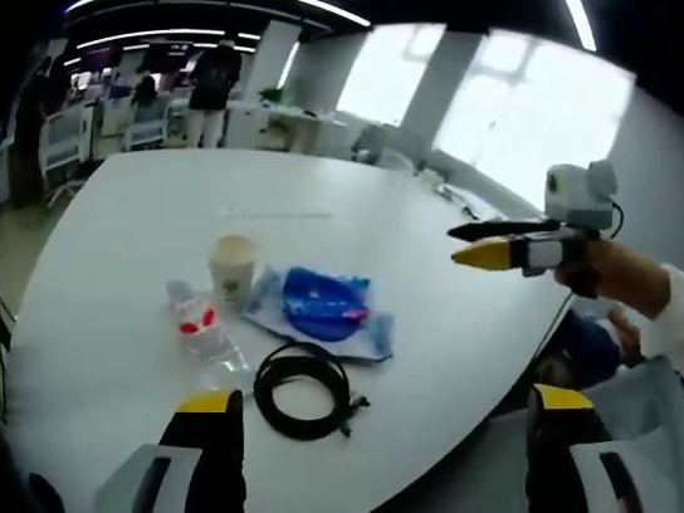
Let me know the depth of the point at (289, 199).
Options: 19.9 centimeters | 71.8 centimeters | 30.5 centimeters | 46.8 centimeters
71.8 centimeters
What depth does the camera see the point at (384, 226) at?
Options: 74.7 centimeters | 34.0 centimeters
74.7 centimeters
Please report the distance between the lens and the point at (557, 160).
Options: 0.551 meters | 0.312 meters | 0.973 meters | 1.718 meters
1.718 meters
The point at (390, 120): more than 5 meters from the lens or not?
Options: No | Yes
No
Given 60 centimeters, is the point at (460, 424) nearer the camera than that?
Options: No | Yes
Yes
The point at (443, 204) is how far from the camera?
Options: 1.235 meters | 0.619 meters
1.235 meters
